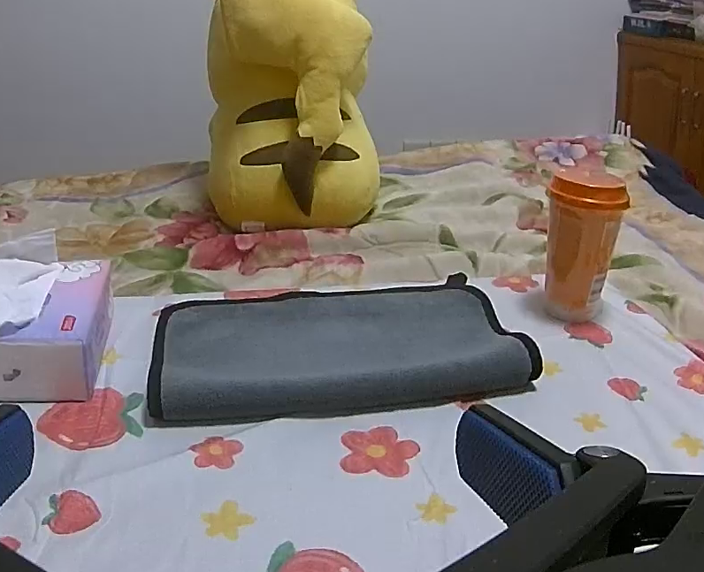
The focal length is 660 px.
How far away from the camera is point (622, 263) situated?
2.566 feet

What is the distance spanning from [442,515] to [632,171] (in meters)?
0.940

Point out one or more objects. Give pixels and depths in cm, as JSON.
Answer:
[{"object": "white flower-print cloth", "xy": [295, 495], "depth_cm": 38.9}, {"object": "yellow plush toy", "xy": [288, 97], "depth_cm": 81.7}, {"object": "tissue box", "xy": [44, 341], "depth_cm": 43.8}, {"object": "orange lidded cup", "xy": [583, 243], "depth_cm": 58.1}]

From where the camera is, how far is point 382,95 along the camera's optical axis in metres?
1.865

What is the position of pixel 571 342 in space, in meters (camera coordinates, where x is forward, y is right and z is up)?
(0.578, 0.202, -0.052)

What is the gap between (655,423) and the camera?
0.461 metres

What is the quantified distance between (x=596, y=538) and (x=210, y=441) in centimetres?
37.9

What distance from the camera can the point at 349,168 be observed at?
0.848 meters

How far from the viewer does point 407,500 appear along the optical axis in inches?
15.33

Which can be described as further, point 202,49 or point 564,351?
point 202,49

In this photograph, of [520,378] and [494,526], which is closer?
[494,526]

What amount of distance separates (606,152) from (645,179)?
0.103 m

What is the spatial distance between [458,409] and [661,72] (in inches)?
67.63

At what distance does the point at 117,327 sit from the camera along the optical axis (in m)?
0.571

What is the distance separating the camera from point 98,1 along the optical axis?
1.555m

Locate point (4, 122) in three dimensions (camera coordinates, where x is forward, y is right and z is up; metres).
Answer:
(1.621, -0.962, 0.459)

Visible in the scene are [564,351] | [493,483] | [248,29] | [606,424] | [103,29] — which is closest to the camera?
[493,483]

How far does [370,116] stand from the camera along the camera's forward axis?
6.185 feet
